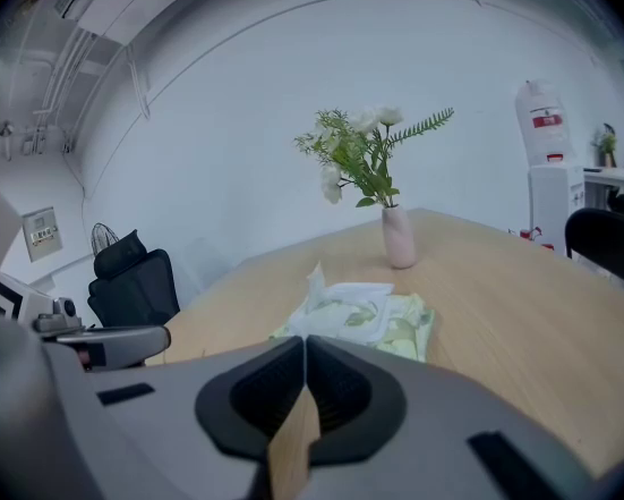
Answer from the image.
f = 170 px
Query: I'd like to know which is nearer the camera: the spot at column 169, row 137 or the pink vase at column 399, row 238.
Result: the pink vase at column 399, row 238
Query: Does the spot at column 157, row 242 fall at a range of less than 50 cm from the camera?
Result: nope
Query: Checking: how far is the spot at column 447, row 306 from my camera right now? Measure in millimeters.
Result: 189 mm
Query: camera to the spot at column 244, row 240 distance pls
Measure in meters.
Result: 0.944 m
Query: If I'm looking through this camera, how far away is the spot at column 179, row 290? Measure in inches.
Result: 46.0 in
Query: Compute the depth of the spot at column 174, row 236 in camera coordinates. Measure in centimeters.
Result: 102.0 cm
